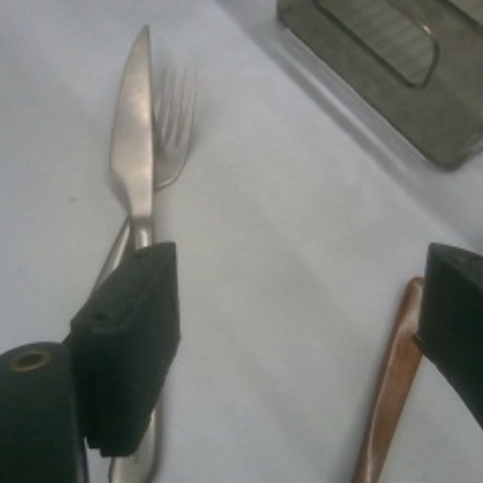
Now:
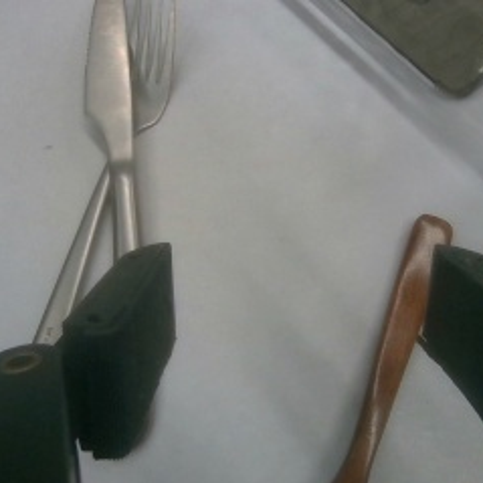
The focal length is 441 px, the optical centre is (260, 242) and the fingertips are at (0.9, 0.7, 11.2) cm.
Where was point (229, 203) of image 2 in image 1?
[238, 259]
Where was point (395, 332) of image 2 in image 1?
[389, 385]
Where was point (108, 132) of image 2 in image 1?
[129, 189]
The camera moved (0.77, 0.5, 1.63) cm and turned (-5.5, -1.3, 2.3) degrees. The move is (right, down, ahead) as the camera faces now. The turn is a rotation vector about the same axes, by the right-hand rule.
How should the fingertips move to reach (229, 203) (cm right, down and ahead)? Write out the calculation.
Match in image 1: (238, 259)
Lens distortion: small
Corrected for the turn = (238, 259) rotated by (5.5, 1.3, -2.3) degrees = (248, 217)
Disparity in x = 248 - 229 = 19 px
Pixels from centre = 248 - 260 = -12 px
Depth = (focal length * move right - pixels from centre * move ahead) / disparity = (441 * 0.77 - (-12) * 1.63) / 19 = (339.57 - (-19.56)) / 19 = 359.13 / 19 = 18.9 cm
Right of the camera = (x - centre x) * depth / focal length = (229 - 260) * 18.9 / 441 = -1.3 cm
Down from the camera = (y - centre y) * depth / focal length = (203 - 242) * 18.9 / 441 = -1.7 cm
Offset = (right, down, depth) - fingertips = (-1.3, -1.7, 18.9) - (0.9, 0.7, 11.2) = (-2.2, -2.4, 7.7) cm
Between the fingers? no
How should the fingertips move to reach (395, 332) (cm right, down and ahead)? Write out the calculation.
Match in image 1: (389, 385)
Lens distortion: small
Corrected for the turn = (389, 385) rotated by (5.5, 1.3, -2.3) degrees = (401, 335)
Disparity in x = 401 - 395 = 6 px, too small to triangulate
Estimated depth ≈ 16.5 cm
Right of the camera = (x - centre x) * depth / focal length = (395 - 260) * 16.5 / 441 = 5.1 cm
Down from the camera = (y - centre y) * depth / focal length = (332 - 242) * 16.5 / 441 = 3.4 cm
Offset = (right, down, depth) - fingertips = (5.1, 3.4, 16.5) - (0.9, 0.7, 11.2) = (4.2, 2.7, 5.3) cm
Between the fingers? no
